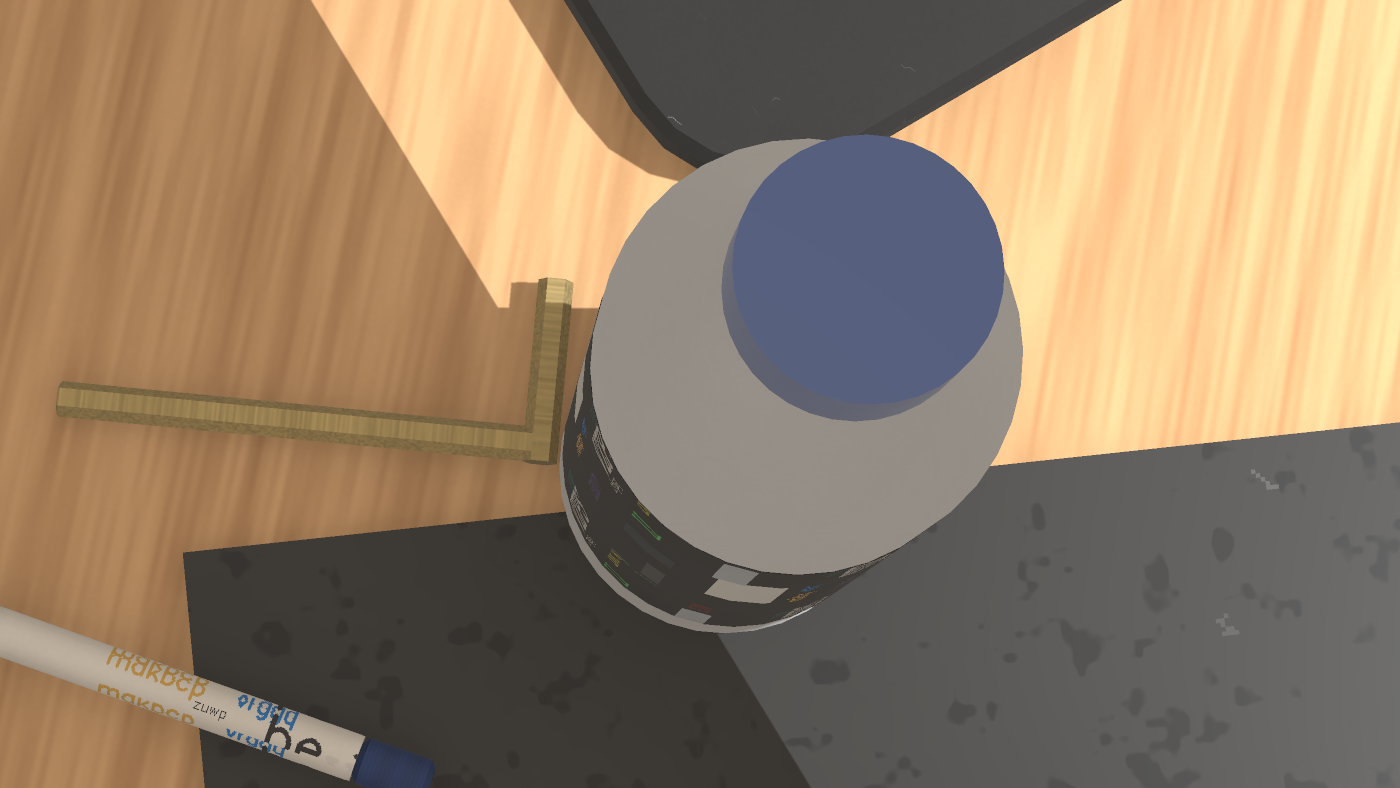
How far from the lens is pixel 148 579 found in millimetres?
500

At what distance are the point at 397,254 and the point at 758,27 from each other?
0.07m

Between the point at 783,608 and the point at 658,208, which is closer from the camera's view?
the point at 658,208

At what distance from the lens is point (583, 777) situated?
0.50 meters

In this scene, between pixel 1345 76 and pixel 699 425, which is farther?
pixel 1345 76

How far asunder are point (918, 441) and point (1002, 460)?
0.496 feet

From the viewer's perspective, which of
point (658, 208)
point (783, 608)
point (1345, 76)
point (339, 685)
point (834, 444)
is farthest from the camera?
point (1345, 76)

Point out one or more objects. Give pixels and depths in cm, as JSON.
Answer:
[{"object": "hex key", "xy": [363, 423], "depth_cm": 50.2}]

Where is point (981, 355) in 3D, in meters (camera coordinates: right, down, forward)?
(0.034, -0.005, 0.370)

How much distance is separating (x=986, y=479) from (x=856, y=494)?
0.14 metres

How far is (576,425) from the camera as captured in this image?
445 millimetres

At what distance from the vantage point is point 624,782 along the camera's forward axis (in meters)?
0.50

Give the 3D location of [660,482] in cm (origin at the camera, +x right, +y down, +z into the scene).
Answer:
(-0.5, 1.1, 38.3)

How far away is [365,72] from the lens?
1.693 feet

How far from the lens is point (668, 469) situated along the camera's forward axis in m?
0.38

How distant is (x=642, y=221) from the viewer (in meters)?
0.39

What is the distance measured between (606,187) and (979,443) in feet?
0.49

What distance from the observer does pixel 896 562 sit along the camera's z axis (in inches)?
20.02
